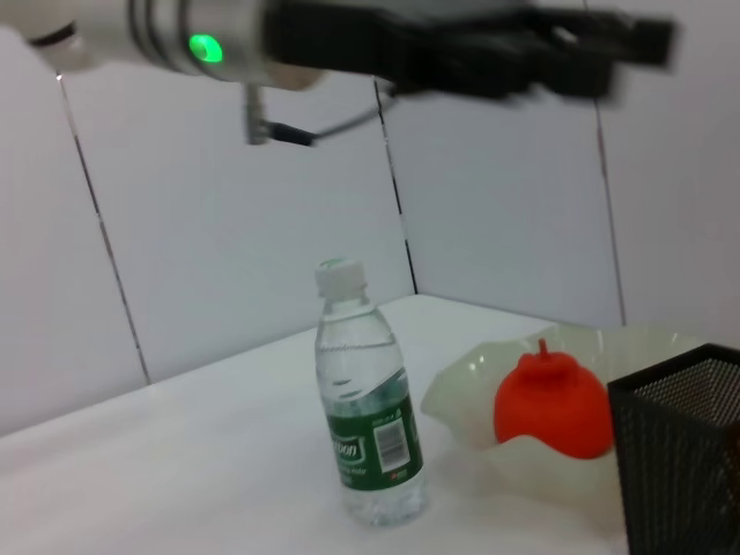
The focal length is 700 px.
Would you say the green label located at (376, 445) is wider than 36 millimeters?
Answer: yes
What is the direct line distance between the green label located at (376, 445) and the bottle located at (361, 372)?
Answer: about 49 millimeters
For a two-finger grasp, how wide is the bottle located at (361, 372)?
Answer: about 57 millimeters
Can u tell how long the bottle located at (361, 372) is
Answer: about 180 millimeters
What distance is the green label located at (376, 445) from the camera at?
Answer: about 453 millimeters
